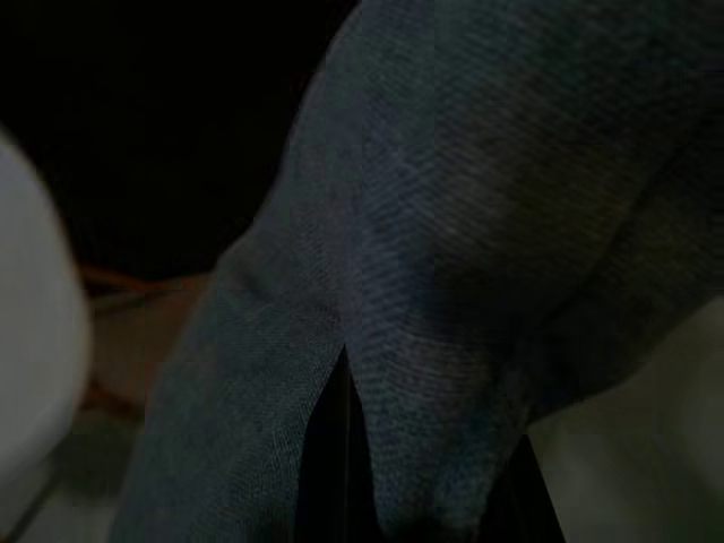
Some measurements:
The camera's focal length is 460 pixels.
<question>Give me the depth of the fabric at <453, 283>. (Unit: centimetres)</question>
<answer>~5.8 centimetres.</answer>
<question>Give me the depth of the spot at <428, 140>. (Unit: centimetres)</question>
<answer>~5.8 centimetres.</answer>
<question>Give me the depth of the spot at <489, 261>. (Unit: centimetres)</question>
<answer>~5.7 centimetres.</answer>
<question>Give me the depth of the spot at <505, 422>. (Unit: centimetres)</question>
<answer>~6.0 centimetres.</answer>
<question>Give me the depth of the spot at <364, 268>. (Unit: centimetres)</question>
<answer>~6.3 centimetres.</answer>
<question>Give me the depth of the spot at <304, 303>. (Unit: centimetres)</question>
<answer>~12.6 centimetres.</answer>
